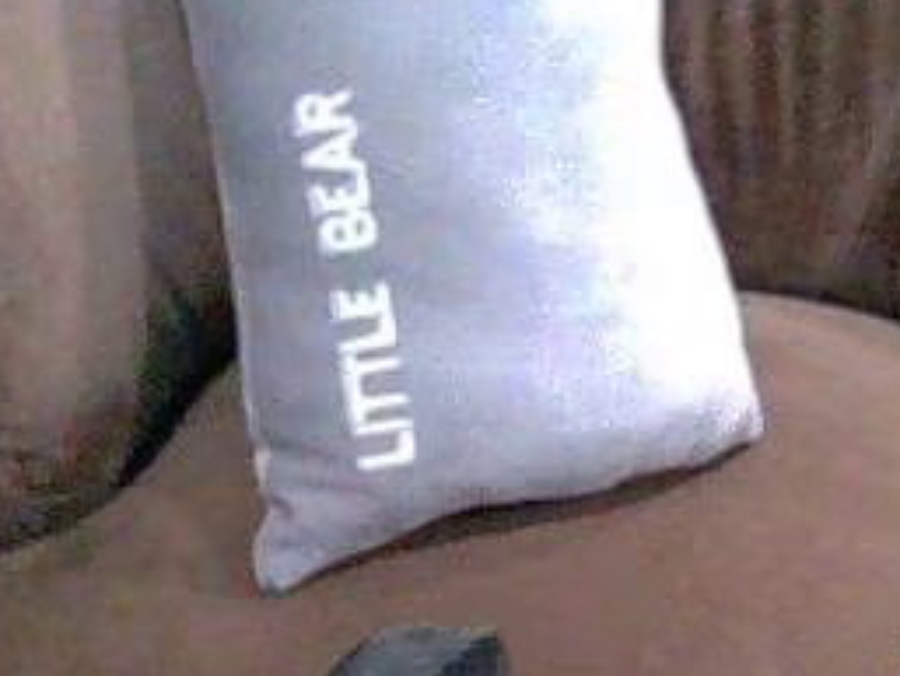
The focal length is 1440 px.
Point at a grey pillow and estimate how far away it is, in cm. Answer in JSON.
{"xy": [407, 92], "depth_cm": 56.1}
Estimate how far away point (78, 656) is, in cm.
56.8
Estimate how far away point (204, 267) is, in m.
0.667
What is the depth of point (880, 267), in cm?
86.9
